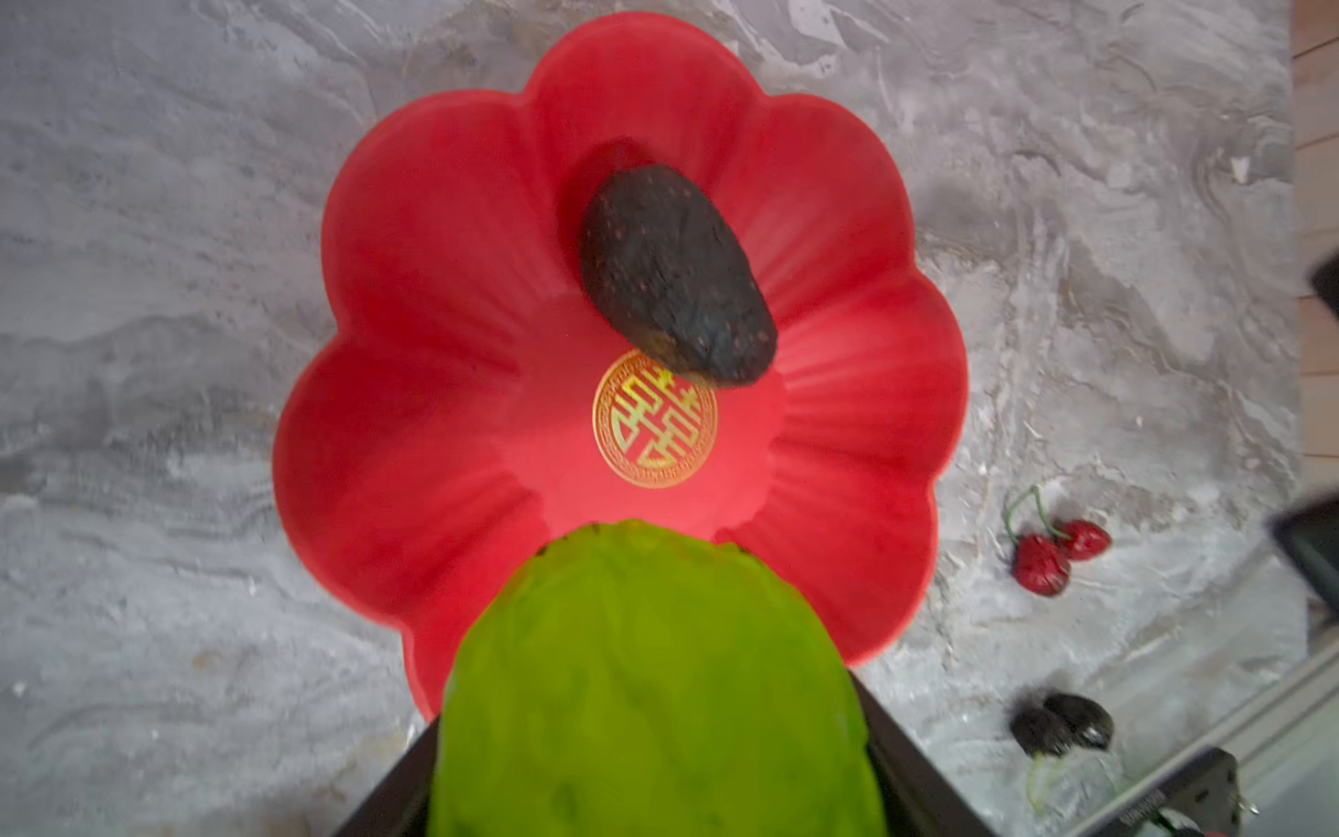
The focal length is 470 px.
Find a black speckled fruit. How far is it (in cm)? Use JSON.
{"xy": [667, 277], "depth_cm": 15.8}
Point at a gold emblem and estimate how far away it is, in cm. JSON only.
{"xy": [653, 413], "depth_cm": 21.5}
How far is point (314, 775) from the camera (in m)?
0.19
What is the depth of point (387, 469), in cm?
15.8
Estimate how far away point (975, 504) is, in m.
0.28
